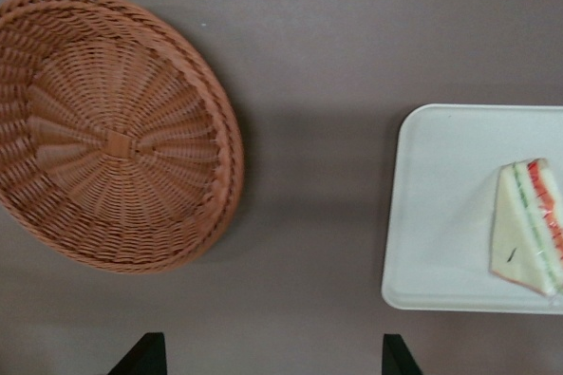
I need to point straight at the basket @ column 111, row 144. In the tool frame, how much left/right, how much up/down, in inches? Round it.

Move the gripper 8in to the left and 4in up.

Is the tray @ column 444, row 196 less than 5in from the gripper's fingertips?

Nope

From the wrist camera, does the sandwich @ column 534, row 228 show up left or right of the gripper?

From what I can see, right.

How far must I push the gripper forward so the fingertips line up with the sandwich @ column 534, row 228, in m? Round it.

That'd be 0.22m.

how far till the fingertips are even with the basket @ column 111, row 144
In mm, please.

Close to 274mm.

